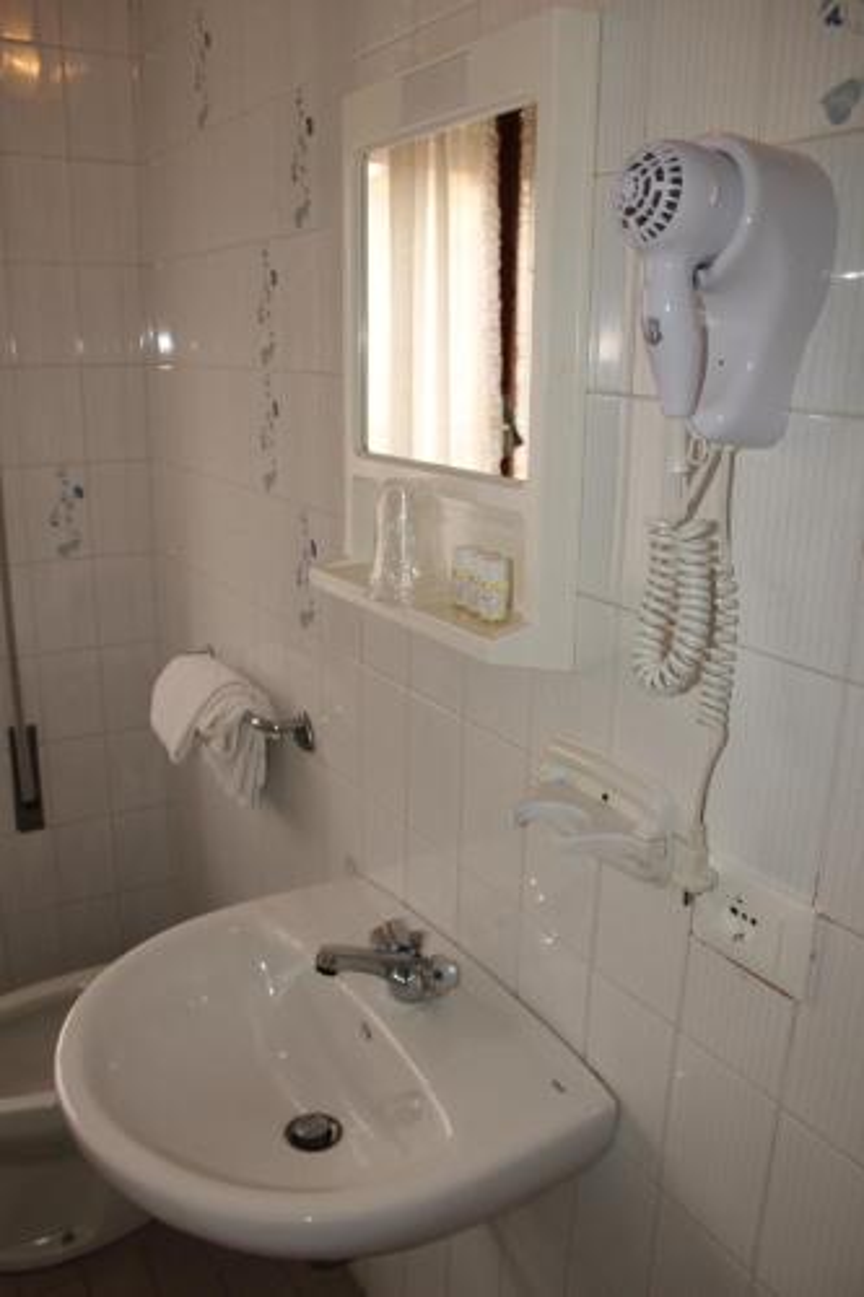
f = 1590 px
What distance is there between the coiled electrical cord at 691,613 and the sink basin at 333,1051? A rough figure will do. Spell it out.
Sixty-three centimetres

Of the mirror frame and the towel holder ring at 276,727, which one is farther from the camera?
The towel holder ring

Measured from the camera, is the coiled electrical cord farther than the white towel?
Nope

How much distance separates the camera from the sink basin? A rough figure will do. Spell it out.
One hundred fifty-two centimetres

Does the camera see the spot at 421,302 at a greater distance than the white hair dryer?
Yep

